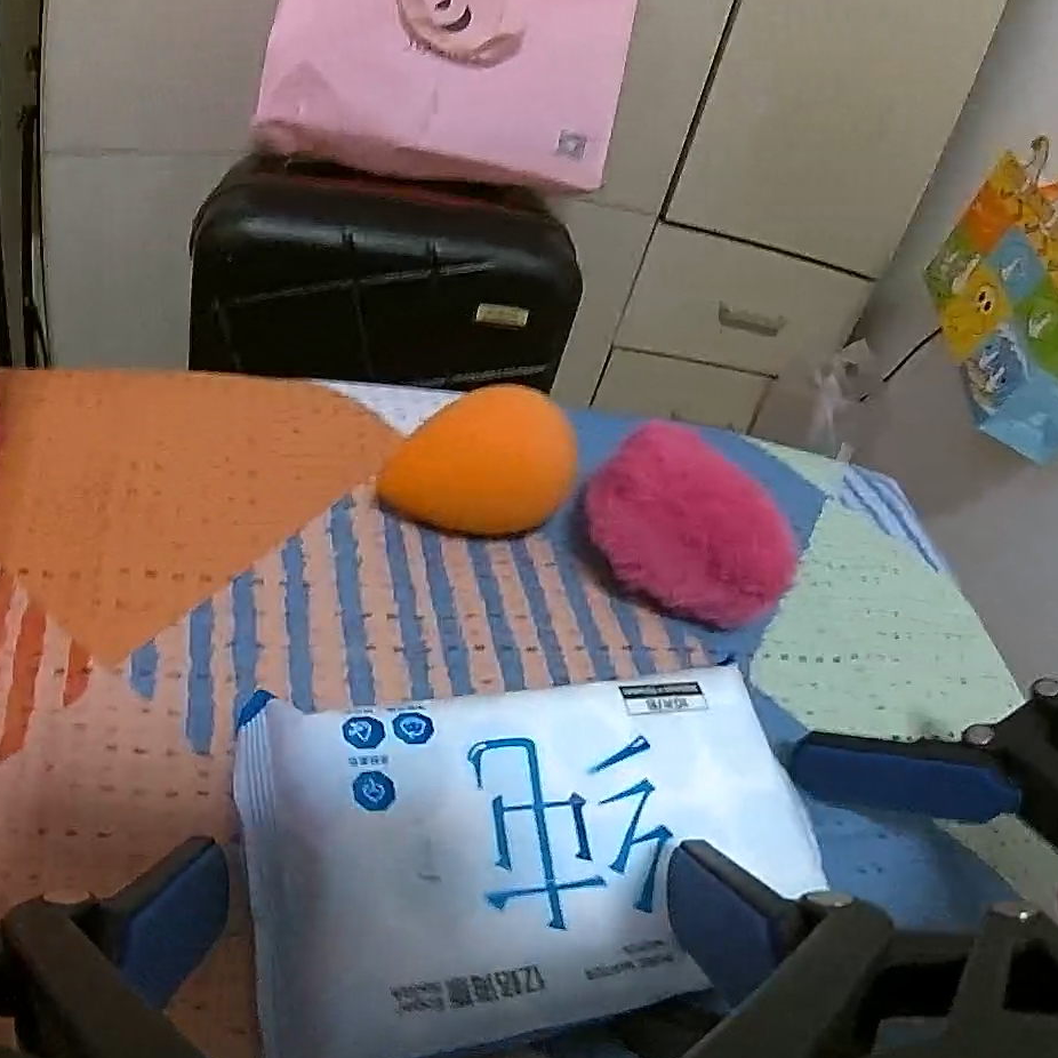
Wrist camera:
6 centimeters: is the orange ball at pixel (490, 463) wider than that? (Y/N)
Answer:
N
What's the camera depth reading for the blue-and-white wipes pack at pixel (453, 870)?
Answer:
around 15 centimeters
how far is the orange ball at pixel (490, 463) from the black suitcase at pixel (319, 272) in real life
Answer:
around 55 centimeters
